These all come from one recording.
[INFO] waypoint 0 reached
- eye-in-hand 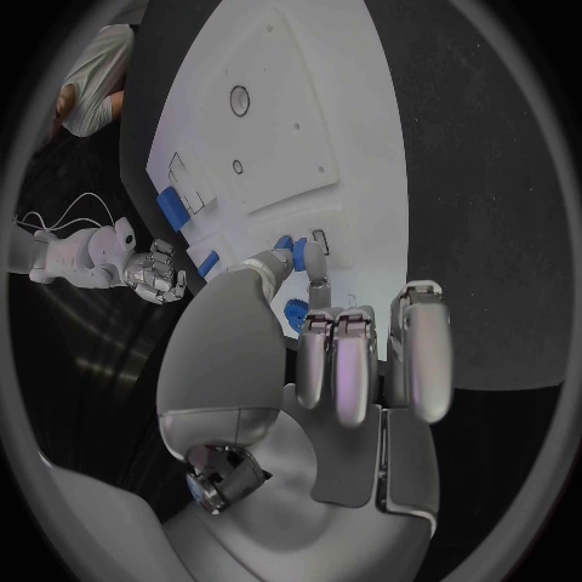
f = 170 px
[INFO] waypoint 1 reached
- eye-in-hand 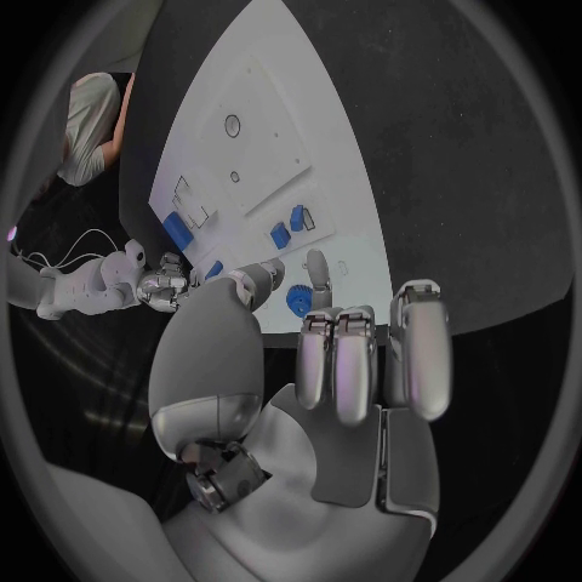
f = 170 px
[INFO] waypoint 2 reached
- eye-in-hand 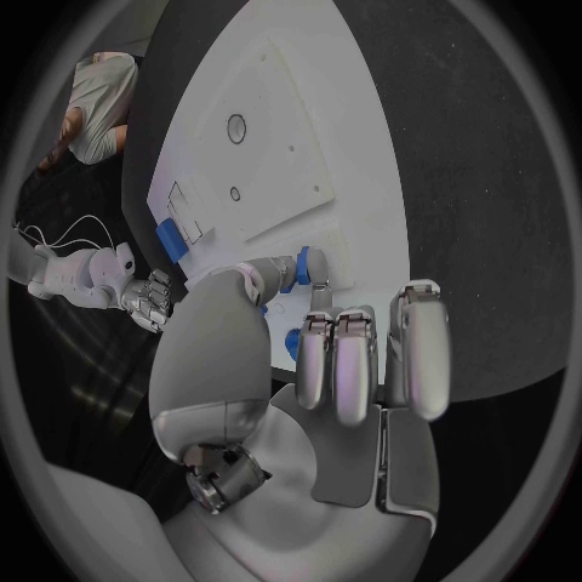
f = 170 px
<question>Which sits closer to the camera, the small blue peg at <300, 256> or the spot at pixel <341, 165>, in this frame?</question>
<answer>the spot at pixel <341, 165></answer>
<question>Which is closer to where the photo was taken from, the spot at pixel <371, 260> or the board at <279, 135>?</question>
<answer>the board at <279, 135></answer>
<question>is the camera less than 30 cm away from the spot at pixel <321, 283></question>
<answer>yes</answer>
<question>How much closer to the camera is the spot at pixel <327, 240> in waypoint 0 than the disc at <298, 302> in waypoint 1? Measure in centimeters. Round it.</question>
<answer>13 cm</answer>
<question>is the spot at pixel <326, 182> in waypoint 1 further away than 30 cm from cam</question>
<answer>no</answer>
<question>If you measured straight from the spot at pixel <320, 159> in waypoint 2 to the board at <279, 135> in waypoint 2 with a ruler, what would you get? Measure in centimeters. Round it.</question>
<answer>3 cm</answer>
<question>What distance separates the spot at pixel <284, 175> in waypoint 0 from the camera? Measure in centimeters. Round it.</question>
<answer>12 cm</answer>
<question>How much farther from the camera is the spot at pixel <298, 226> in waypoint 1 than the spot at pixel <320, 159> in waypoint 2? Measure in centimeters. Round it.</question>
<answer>6 cm</answer>
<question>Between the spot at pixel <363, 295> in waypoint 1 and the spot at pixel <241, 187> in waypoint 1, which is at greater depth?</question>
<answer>the spot at pixel <363, 295> in waypoint 1</answer>
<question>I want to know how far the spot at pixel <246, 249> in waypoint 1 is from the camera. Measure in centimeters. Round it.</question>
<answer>26 cm</answer>
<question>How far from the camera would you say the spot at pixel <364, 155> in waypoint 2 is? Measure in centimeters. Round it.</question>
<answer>9 cm</answer>
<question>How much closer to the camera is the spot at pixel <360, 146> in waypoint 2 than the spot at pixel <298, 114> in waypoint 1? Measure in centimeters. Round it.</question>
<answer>3 cm</answer>
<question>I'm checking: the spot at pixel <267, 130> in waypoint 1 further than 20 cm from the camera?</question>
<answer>no</answer>
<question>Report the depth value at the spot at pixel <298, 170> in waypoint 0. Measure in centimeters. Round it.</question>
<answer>12 cm</answer>
